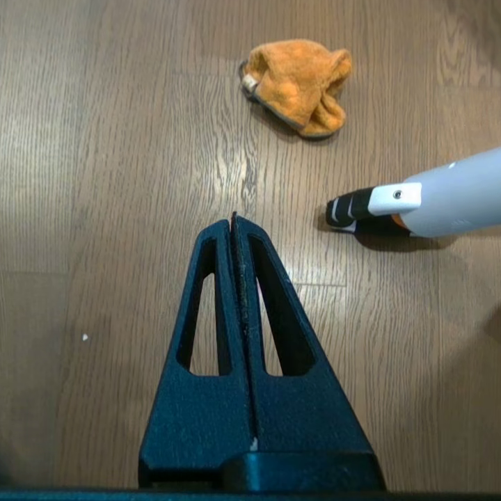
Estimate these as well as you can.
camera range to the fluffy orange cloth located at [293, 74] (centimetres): 59
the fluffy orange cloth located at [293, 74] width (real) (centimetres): 13
